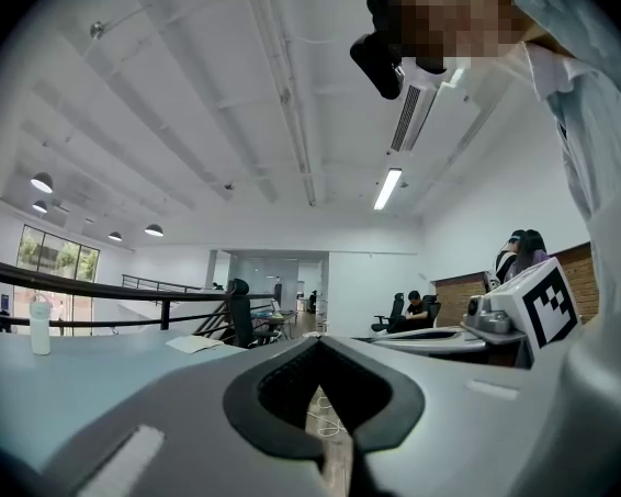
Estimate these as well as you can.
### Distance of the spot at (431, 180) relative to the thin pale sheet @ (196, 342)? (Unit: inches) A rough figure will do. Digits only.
151

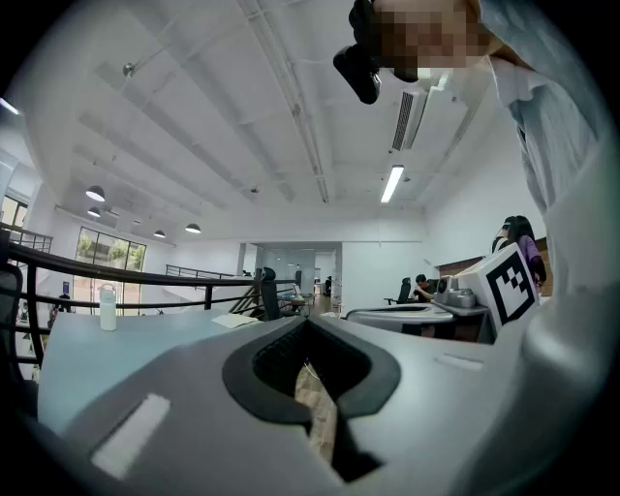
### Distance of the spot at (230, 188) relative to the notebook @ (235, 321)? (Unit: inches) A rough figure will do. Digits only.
179

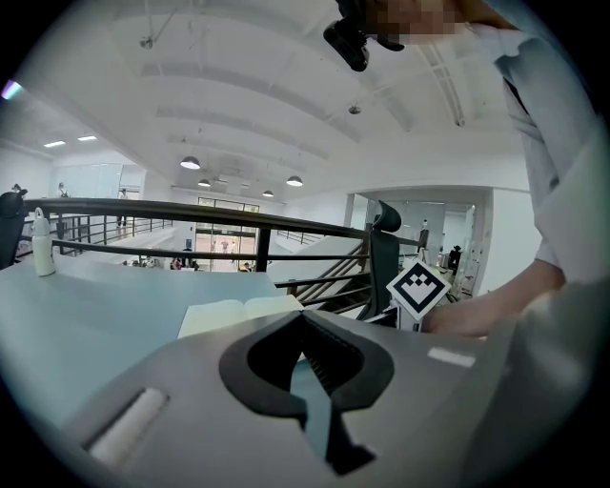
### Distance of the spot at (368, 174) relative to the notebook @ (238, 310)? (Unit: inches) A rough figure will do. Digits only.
168

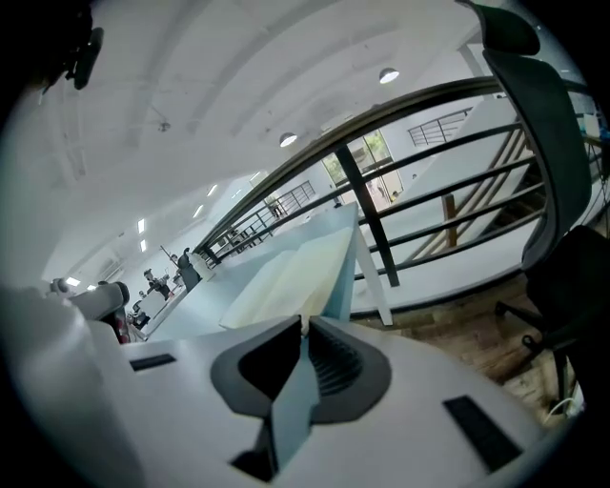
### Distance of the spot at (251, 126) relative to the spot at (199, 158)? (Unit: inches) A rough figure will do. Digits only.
79

